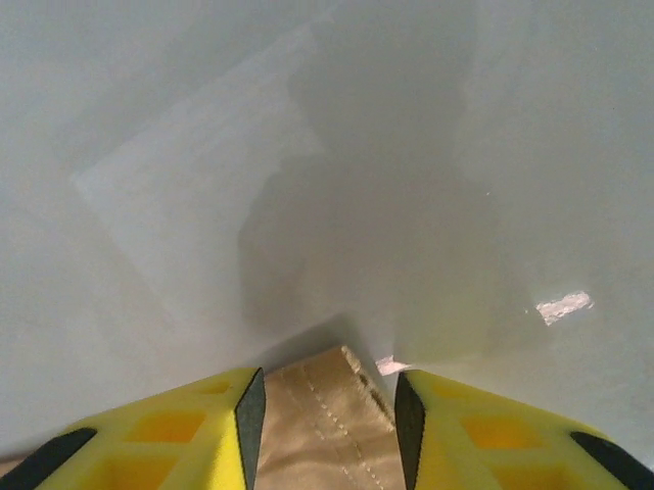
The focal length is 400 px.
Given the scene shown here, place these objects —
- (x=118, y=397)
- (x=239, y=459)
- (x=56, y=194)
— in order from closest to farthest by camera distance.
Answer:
(x=239, y=459) → (x=56, y=194) → (x=118, y=397)

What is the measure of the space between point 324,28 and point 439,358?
0.08 meters

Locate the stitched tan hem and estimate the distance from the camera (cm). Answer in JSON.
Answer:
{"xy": [322, 419], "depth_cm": 10.4}

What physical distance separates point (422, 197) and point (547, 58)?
3.2 centimetres

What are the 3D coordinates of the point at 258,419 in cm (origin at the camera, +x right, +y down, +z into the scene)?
(-1.5, 3.9, 8.9)

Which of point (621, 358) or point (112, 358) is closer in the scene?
point (621, 358)

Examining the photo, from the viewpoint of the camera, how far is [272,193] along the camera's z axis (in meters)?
0.09

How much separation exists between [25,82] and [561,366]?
0.13 meters

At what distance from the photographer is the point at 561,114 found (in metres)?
0.07

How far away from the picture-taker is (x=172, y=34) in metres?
0.08

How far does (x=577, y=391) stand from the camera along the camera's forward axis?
3.75 inches

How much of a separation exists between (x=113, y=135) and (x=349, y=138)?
51 millimetres

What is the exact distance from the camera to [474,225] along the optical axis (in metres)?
0.08

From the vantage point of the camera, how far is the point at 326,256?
0.295 feet

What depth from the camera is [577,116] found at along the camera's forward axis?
0.07 meters

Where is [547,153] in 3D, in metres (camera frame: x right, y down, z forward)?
(0.042, -0.017, 0.075)

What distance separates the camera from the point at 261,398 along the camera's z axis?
0.09m

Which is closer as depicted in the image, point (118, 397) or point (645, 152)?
point (645, 152)
